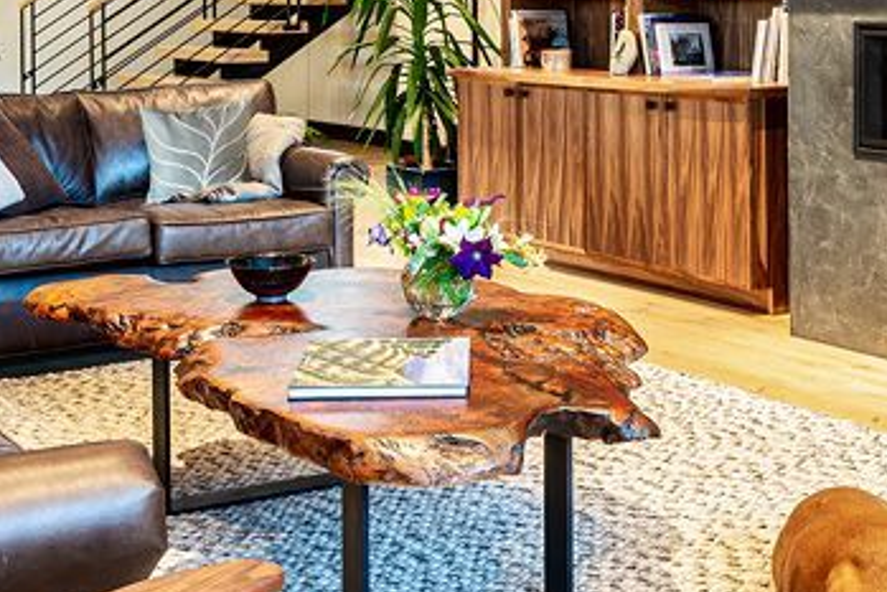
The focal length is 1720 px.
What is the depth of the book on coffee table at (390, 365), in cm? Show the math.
Opposite edges: (290, 375), (471, 369)
Physical span ≈ 32.2 cm
Span in pixels = sqrt((471 - 290)^2 + (375 - 369)^2) = 181 px
Depth = focal length * physical span / span in pixels = 1720 * 32.2 / 181 = 306.0 cm
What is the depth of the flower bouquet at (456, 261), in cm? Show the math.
Opposite edges: (377, 244), (536, 244)
Physical span ≈ 31.4 cm
Span in pixels = 536 - 377 = 159 px
Depth = focal length * physical span / span in pixels = 1720 * 31.4 / 159 = 339.7 cm
